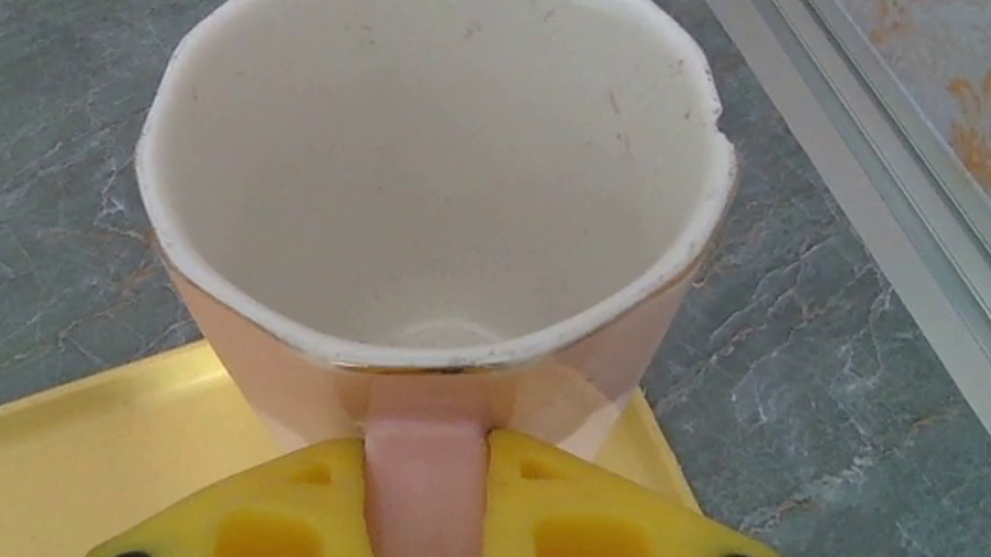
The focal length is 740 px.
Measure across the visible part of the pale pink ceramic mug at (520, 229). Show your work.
True span: about 7.4 cm
Edge pixels: (242, 387), (717, 118)
Span in the image = sqrt((717 - 242)^2 + (387 - 118)^2) = 546 px
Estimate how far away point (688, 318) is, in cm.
20.9
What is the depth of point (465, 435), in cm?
8.6
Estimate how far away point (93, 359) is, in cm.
21.1
